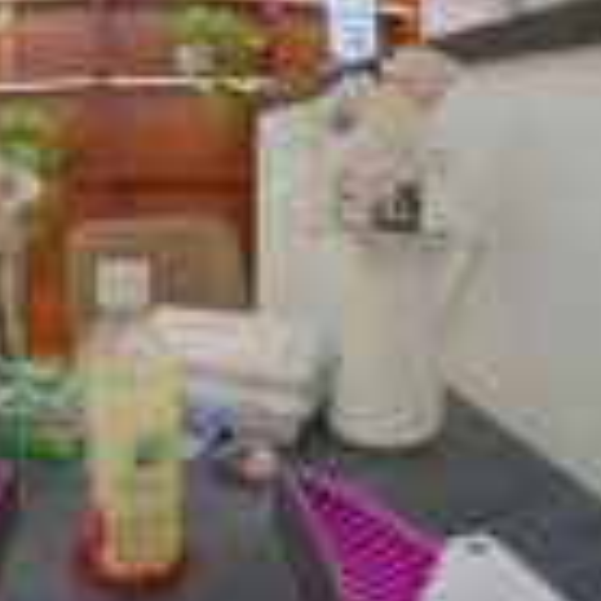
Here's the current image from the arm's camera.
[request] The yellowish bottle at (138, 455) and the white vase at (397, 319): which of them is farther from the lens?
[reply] the white vase
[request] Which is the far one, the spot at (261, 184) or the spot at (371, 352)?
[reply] the spot at (261, 184)
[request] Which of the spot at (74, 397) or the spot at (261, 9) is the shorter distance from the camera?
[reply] the spot at (74, 397)
